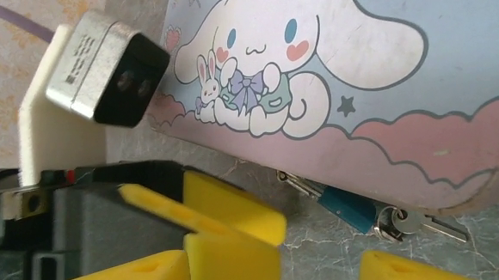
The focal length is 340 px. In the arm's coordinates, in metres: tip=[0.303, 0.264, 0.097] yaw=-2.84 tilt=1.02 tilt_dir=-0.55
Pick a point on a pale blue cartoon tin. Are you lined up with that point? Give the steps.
Pale blue cartoon tin: at (365, 57)
Where the gripper would land if lowered vertically: (410, 250)
Error right in the image ≈ 0.029 m (measured parallel to the ground, though from here the point appears left of the landing spot)
Error up in the image ≈ 0.055 m
Image right, in the arm's axes = (cos(yaw), sin(yaw)) = (cos(-2.84), sin(-2.84)) = (-0.955, -0.297)
Image up, in the arm's axes = (-sin(yaw), cos(yaw)) = (0.297, -0.955)
Move = error right × image right + error up × image up = 0.029 × (-0.955, -0.297) + 0.055 × (0.297, -0.955) = (-0.011, -0.061) m
Goal = tip + move = (0.303, 0.264) + (-0.011, -0.061) = (0.292, 0.203) m
Distance to move = √((-0.011)² + (-0.061)²) = 0.062 m
Lined up (within 0.02 m)? 0.062 ≥ 0.02, so no
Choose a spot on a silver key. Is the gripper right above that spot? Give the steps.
Silver key: at (418, 220)
Where the gripper would land if lowered vertically: (410, 250)
Error right in the image ≈ 0.006 m
Error up in the image ≈ 0.013 m
Image right, in the arm's axes = (cos(yaw), sin(yaw)) = (cos(-2.84), sin(-2.84)) = (-0.955, -0.297)
Image up, in the arm's axes = (-sin(yaw), cos(yaw)) = (0.297, -0.955)
Move = error right × image right + error up × image up = 0.006 × (-0.955, -0.297) + 0.013 × (0.297, -0.955) = (-0.002, -0.014) m
Goal = tip + move = (0.303, 0.264) + (-0.002, -0.014) = (0.301, 0.250) m
Distance to move = √((-0.002)² + (-0.014)²) = 0.014 m
Lined up (within 0.02 m)? 0.014 < 0.02, so yes
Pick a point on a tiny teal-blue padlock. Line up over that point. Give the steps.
Tiny teal-blue padlock: at (346, 206)
Where the gripper would land if lowered vertically: (410, 250)
Error right in the image ≈ -0.016 m
Error up in the image ≈ 0.019 m
Image right, in the arm's axes = (cos(yaw), sin(yaw)) = (cos(-2.84), sin(-2.84)) = (-0.955, -0.297)
Image up, in the arm's axes = (-sin(yaw), cos(yaw)) = (0.297, -0.955)
Move = error right × image right + error up × image up = -0.016 × (-0.955, -0.297) + 0.019 × (0.297, -0.955) = (0.021, -0.013) m
Goal = tip + move = (0.303, 0.264) + (0.021, -0.013) = (0.324, 0.251) m
Distance to move = √(0.021² + (-0.013)²) = 0.025 m
Lined up to begin with (within 0.02 m)? 0.025 ≥ 0.02, so no
